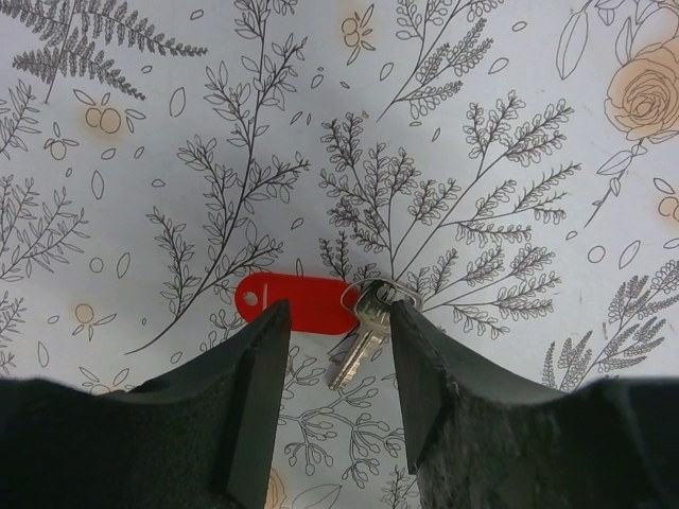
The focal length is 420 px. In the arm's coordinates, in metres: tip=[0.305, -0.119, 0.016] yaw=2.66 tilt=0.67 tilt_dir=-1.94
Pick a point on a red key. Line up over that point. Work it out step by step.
Red key: at (314, 297)
Where the gripper would land: (343, 303)
Error right in the image ~ -0.010 m
Error up in the image ~ 0.002 m
Image right, in the arm's axes = (cos(yaw), sin(yaw)) = (cos(2.66), sin(2.66)) = (-0.886, 0.463)
Image up, in the arm's axes = (-sin(yaw), cos(yaw)) = (-0.463, -0.886)
Move = error right * image right + error up * image up = -0.010 * (-0.886, 0.463) + 0.002 * (-0.463, -0.886) = (0.008, -0.006) m
New position = tip + move = (0.305, -0.119) + (0.008, -0.006) = (0.313, -0.125) m
Length of the move = sqrt(0.008**2 + (-0.006)**2) = 0.010 m
Lined up already (within 0.02 m)? 0.010 < 0.02, so yes
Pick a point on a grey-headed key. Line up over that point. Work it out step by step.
Grey-headed key: at (371, 308)
Where the gripper would land: (343, 303)
Error right in the image ~ 0.011 m
Error up in the image ~ -0.001 m
Image right, in the arm's axes = (cos(yaw), sin(yaw)) = (cos(2.66), sin(2.66)) = (-0.886, 0.463)
Image up, in the arm's axes = (-sin(yaw), cos(yaw)) = (-0.463, -0.886)
Move = error right * image right + error up * image up = 0.011 * (-0.886, 0.463) + (-0.001) * (-0.463, -0.886) = (-0.009, 0.006) m
New position = tip + move = (0.305, -0.119) + (-0.009, 0.006) = (0.296, -0.113) m
Length of the move = sqrt((-0.009)**2 + 0.006**2) = 0.011 m
Lined up already (within 0.02 m)? 0.011 < 0.02, so yes
